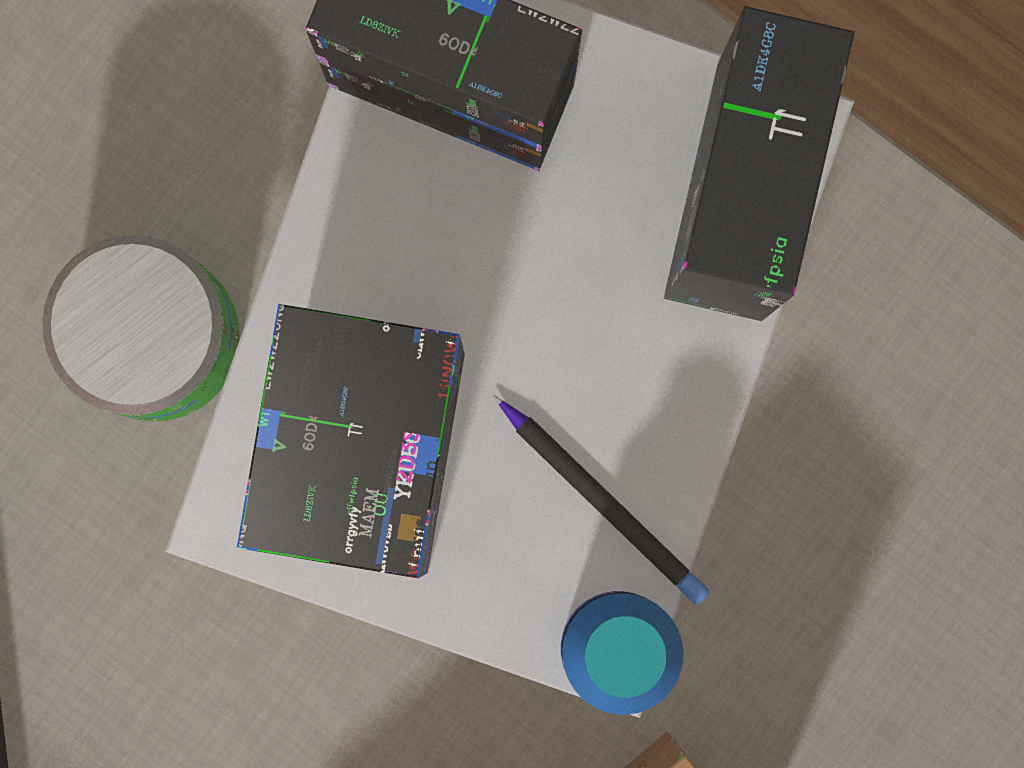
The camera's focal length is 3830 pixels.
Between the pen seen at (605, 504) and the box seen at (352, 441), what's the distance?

About 0.6 feet.

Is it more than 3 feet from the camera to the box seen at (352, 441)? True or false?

True.

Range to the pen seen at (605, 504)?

About 4.9 feet.

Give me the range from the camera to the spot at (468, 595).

About 4.9 feet.

